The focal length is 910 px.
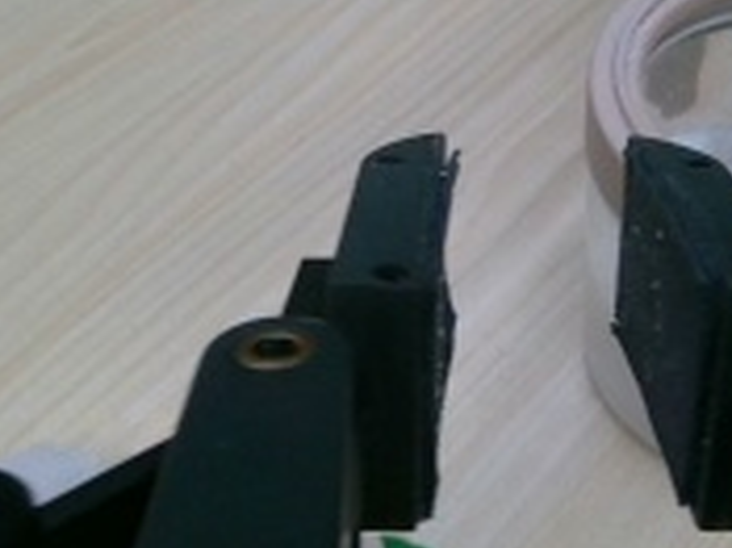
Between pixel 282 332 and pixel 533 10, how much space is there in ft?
0.86

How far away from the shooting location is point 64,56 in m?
0.34

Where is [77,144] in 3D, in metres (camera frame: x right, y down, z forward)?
(-0.094, -0.044, 0.312)

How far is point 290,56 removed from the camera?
0.32m

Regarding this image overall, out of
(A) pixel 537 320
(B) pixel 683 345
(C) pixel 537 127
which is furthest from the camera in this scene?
(C) pixel 537 127

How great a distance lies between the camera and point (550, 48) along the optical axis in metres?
0.30

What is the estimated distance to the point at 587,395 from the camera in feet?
0.74

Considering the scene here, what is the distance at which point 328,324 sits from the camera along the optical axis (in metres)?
0.08

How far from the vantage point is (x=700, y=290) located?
3.06 inches

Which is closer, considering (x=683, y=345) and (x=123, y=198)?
(x=683, y=345)

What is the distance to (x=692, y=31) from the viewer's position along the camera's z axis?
17.1 centimetres

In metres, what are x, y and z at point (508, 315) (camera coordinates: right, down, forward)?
(0.039, 0.011, 0.243)

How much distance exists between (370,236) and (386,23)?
0.25 m

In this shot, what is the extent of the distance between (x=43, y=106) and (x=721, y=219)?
0.935 ft

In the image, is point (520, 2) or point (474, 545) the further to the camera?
point (520, 2)

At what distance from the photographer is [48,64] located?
0.34 metres

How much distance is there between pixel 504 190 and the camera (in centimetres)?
26.8

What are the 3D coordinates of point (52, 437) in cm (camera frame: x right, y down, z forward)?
(-7.9, 4.1, 24.8)

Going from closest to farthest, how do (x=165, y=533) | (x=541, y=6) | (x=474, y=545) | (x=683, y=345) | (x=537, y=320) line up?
(x=165, y=533) → (x=683, y=345) → (x=474, y=545) → (x=537, y=320) → (x=541, y=6)

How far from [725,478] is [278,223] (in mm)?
206

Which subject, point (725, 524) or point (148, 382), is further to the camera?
point (148, 382)

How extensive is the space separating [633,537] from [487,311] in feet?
0.23

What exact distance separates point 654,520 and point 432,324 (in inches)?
5.72
